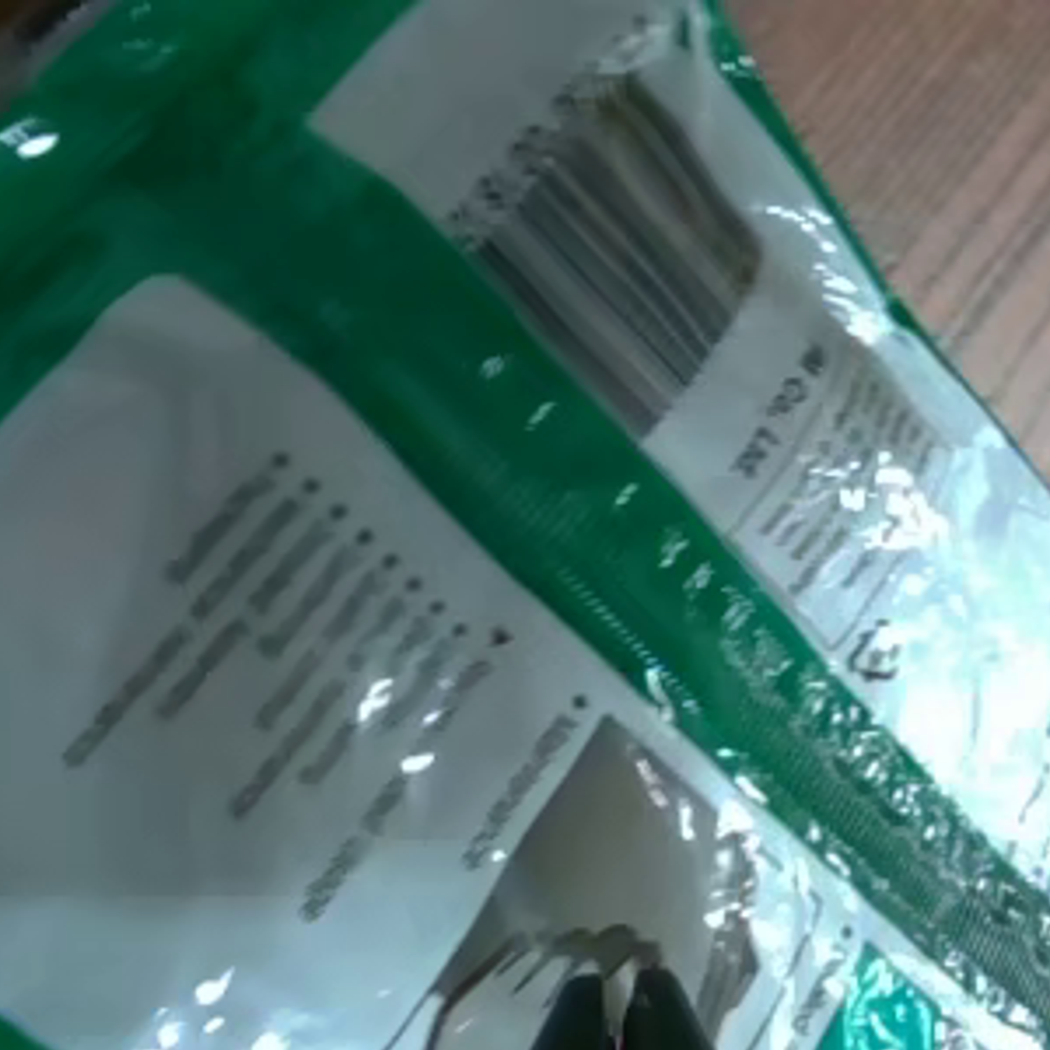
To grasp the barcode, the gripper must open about 0.03 metres.
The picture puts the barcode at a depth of 0.12 metres.
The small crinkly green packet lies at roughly 0.11 metres from the camera.
